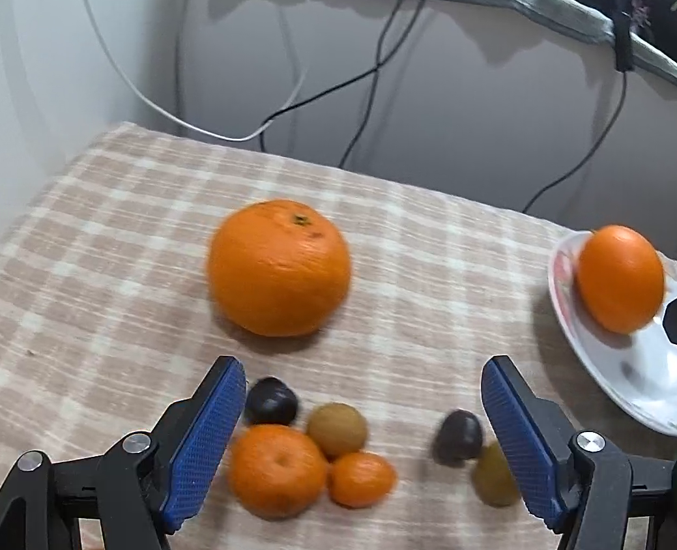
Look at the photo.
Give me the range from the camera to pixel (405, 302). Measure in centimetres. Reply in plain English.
The camera is 24.0 cm from pixel (405, 302).
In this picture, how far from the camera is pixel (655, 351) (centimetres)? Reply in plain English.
Roughly 23.6 cm.
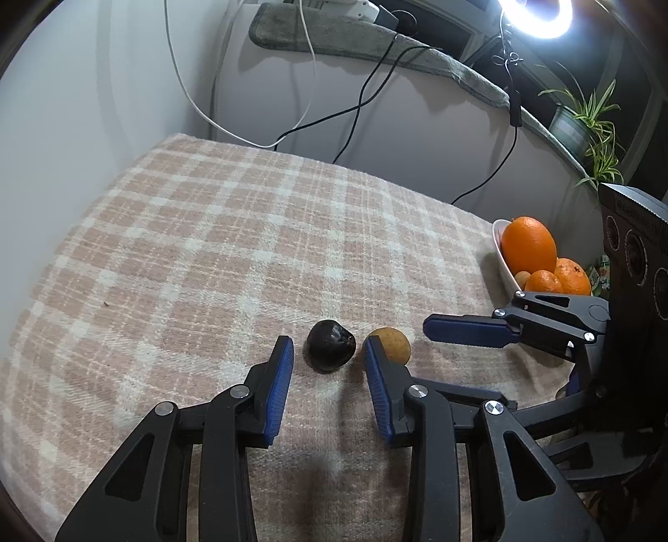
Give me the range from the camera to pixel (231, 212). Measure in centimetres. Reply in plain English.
The camera is 18.2 cm from pixel (231, 212).
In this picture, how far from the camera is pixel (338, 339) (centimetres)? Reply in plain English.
Roughly 12.4 cm.
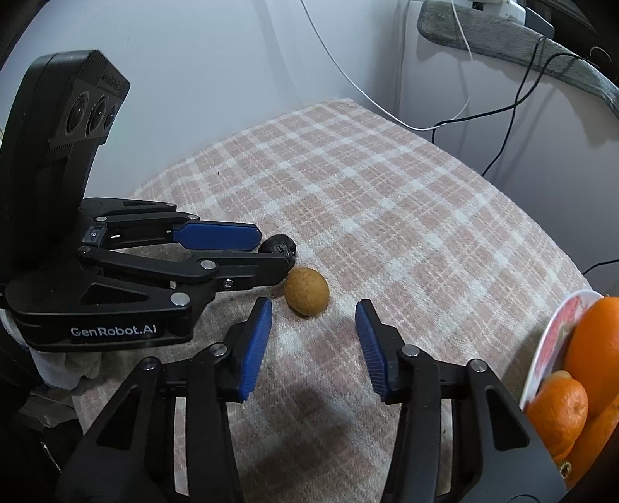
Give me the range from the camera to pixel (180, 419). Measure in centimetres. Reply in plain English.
The camera is 9.5 cm from pixel (180, 419).
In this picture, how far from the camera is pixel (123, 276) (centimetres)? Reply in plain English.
Roughly 7.4 cm.
